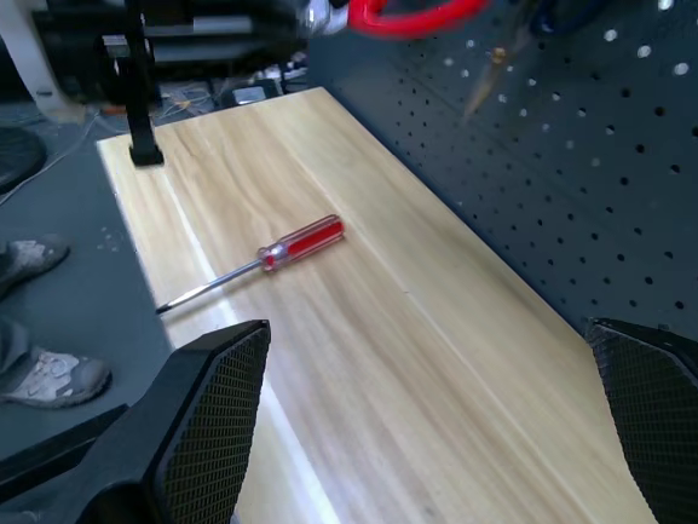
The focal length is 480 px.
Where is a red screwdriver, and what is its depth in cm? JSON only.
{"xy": [327, 230], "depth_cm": 44.0}
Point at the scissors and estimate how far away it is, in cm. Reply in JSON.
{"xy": [520, 24], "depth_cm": 31.5}
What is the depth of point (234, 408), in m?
0.081
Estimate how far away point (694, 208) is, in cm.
26.4
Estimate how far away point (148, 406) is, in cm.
6.7
